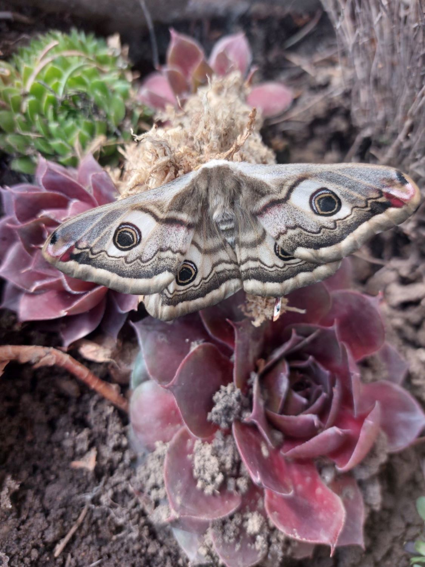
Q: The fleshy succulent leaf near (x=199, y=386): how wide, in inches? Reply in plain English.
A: For the fleshy succulent leaf near (x=199, y=386), the width is 0.4 inches.
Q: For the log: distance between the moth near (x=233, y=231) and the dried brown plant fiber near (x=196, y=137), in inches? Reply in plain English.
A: The straight-line distance between the moth near (x=233, y=231) and the dried brown plant fiber near (x=196, y=137) is 0.9 inches.
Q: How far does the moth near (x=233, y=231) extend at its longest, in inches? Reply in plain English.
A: At full length, the moth near (x=233, y=231) measures close to 2.6 inches.
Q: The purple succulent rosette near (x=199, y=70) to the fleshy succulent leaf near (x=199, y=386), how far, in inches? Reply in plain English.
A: The distance from the purple succulent rosette near (x=199, y=70) to the fleshy succulent leaf near (x=199, y=386) is 3.1 inches.
